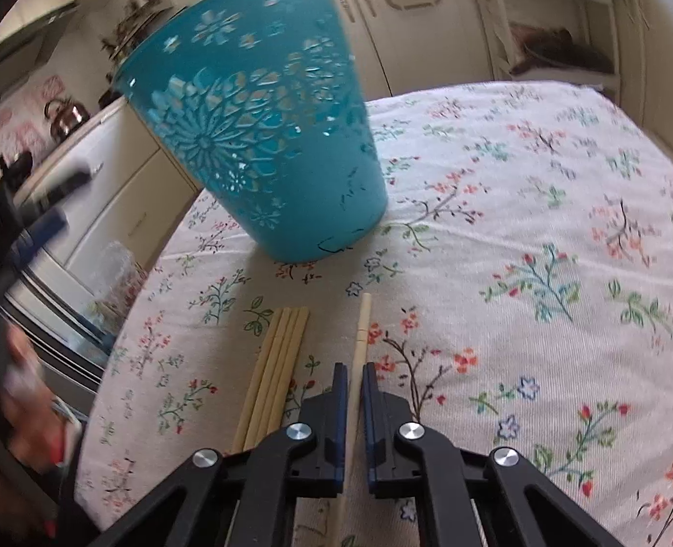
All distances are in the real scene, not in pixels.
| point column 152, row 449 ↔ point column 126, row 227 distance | 51.1 in |
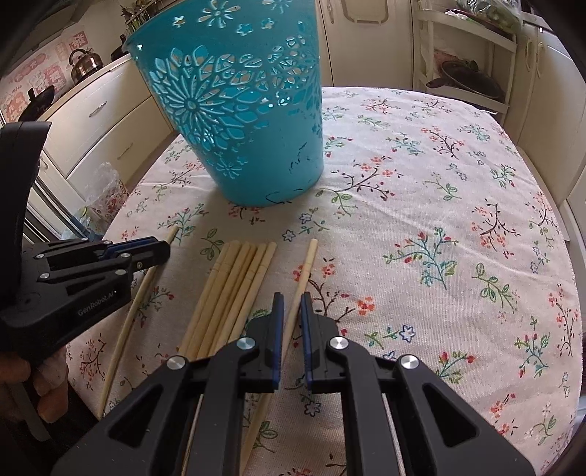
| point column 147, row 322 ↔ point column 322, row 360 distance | 5.5 in |
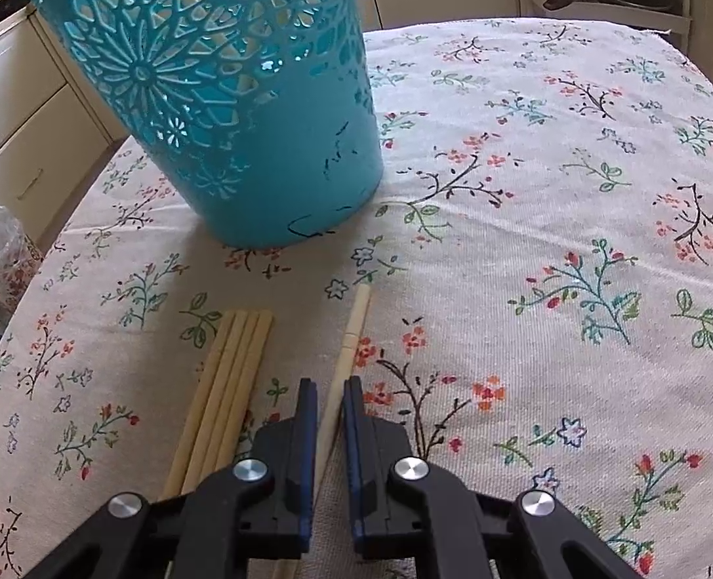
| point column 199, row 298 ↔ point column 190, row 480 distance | 3.3 in |
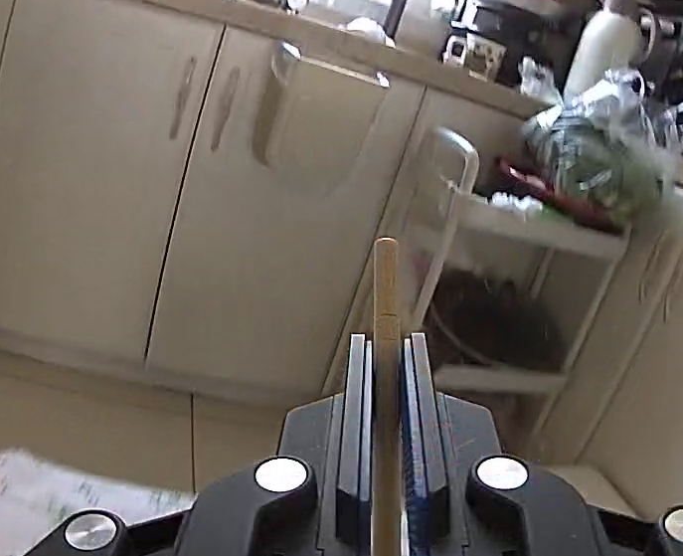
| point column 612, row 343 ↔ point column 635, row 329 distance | 2.3 in |
